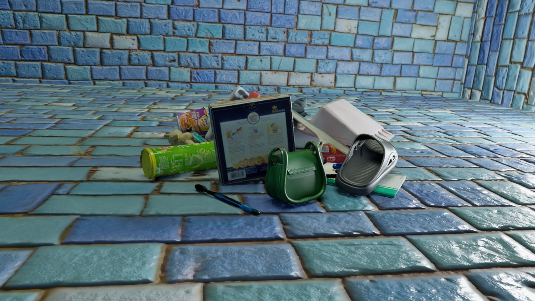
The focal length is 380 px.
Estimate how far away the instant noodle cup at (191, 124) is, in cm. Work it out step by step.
Edges: (177, 122), (209, 122)
Physical size across the line of sight ≈ 10.8 cm
Size in the image = 209 - 177 = 32 px
Distance = focal length * physical size / size in the image = 380 * 10.8 / 32 = 128.2 cm
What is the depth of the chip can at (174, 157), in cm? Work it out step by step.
Edges: (140, 164), (215, 156)
Physical size across the line of sight ≈ 18.6 cm
Size in the image = sqrt((215 - 140)^2 + (164 - 156)^2) = 75 px
Distance = focal length * physical size / size in the image = 380 * 18.6 / 75 = 94.2 cm
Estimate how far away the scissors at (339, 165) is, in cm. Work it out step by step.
Edges: (334, 170), (396, 172)
Physical size across the line of sight ≈ 15.8 cm
Size in the image = sqrt((396 - 334)^2 + (172 - 170)^2) = 62 px
Distance = focal length * physical size / size in the image = 380 * 15.8 / 62 = 96.8 cm
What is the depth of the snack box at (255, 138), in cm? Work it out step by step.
Edges: (214, 145), (294, 133)
Physical size across the line of sight ≈ 18.3 cm
Size in the image = sqrt((294 - 214)^2 + (145 - 133)^2) = 81 px
Distance = focal length * physical size / size in the image = 380 * 18.3 / 81 = 85.9 cm
